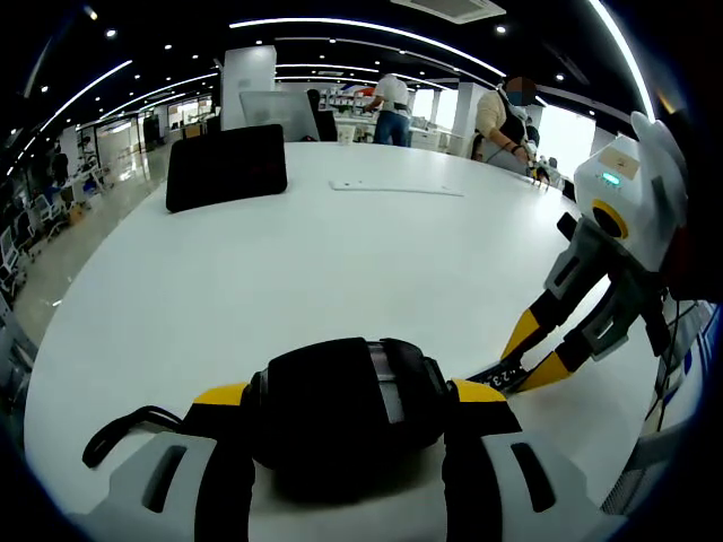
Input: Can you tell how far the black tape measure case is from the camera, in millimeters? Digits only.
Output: 63
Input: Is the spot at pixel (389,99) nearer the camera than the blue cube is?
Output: Blue cube not visible
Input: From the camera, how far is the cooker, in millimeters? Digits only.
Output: Not found
